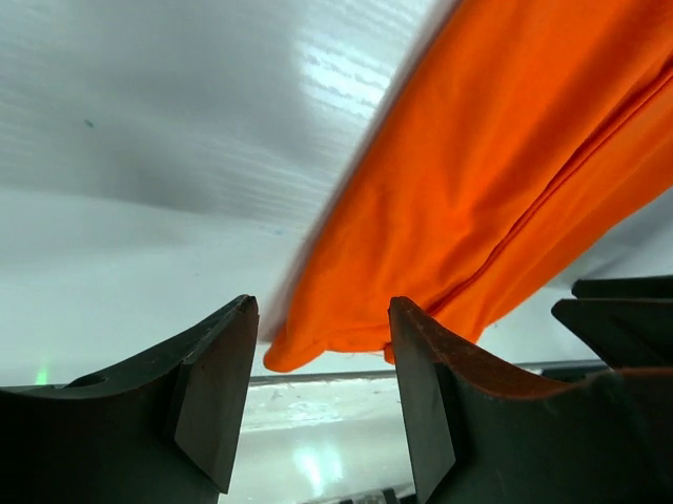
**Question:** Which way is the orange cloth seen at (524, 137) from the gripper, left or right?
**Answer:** right

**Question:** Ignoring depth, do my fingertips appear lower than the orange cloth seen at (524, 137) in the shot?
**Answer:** yes

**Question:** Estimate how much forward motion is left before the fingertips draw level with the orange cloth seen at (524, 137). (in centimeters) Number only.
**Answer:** 7.0

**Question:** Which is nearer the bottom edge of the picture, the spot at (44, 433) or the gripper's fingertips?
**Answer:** the spot at (44, 433)

